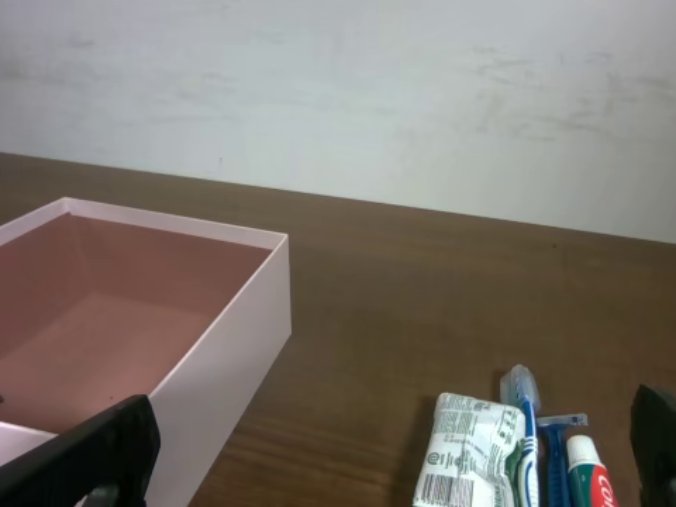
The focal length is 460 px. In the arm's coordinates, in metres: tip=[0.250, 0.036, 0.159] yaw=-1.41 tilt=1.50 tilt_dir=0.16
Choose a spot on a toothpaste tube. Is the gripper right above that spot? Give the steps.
Toothpaste tube: pixel (587, 476)
Going straight down, the gripper lands: below the image
Offset right in the image ≈ 0.130 m
Offset up in the image ≈ 0.098 m
Image right, in the arm's axes = (cos(yaw), sin(yaw)) = (cos(-1.41), sin(-1.41)) = (0.160, -0.987)
Image up, in the arm's axes = (-sin(yaw), cos(yaw)) = (0.987, 0.160)
Move = offset right * image right + offset up * image up = 0.130 * (0.160, -0.987) + 0.098 * (0.987, 0.160) = (0.118, -0.113) m
Goal = tip + move = (0.250, 0.036) + (0.118, -0.113) = (0.368, -0.077) m
Distance to move = sqrt(0.118^2 + (-0.113)^2) = 0.163 m
Lined up (within 0.02 m)? 0.163 >= 0.02, so no
